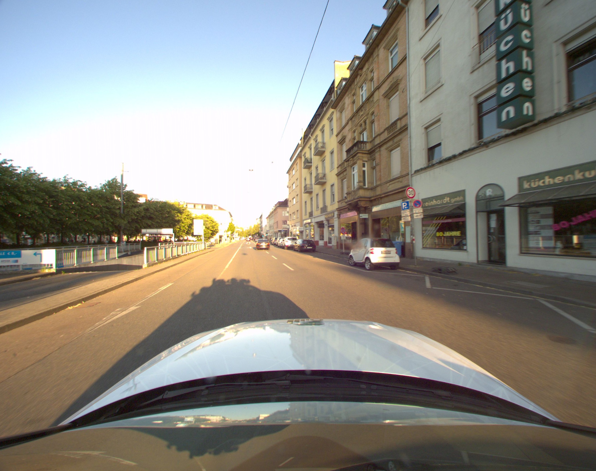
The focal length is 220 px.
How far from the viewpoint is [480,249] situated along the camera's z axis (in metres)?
9.97

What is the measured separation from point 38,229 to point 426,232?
96.7 ft

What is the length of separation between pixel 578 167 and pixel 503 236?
3.23m

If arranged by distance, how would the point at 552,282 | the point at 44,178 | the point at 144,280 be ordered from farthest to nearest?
the point at 44,178
the point at 144,280
the point at 552,282

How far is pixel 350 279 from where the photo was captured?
8.17 meters

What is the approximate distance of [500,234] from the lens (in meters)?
9.59

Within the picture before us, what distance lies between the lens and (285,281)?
26.1 ft

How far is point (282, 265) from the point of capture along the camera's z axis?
12260 millimetres

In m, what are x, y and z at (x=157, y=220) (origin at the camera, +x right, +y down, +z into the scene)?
(-21.02, -2.01, 32.30)

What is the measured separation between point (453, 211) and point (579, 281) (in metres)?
6.32

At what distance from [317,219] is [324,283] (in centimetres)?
2520

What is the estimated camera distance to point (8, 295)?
22.8 ft

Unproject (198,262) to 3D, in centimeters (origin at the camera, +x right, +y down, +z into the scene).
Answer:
(-702, 192, 1504)

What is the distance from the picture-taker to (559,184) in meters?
7.30

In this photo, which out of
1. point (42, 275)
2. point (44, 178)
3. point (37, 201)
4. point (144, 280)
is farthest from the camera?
point (44, 178)

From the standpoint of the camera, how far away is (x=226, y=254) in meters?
21.9

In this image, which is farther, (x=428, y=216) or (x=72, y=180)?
(x=72, y=180)

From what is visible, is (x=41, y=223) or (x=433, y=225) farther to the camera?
(x=41, y=223)

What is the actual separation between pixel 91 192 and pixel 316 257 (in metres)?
25.6

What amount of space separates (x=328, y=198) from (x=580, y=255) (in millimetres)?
22305

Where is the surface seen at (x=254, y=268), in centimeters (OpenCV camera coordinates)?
(-248, 175, 1168)

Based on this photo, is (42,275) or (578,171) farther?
(42,275)

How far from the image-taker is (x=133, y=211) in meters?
27.2
